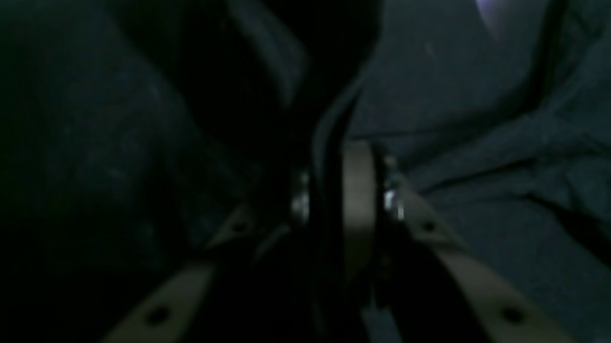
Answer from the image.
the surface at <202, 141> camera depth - 13.1 centimeters
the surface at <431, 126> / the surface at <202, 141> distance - 8.3 centimeters
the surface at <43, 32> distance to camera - 13.3 centimeters
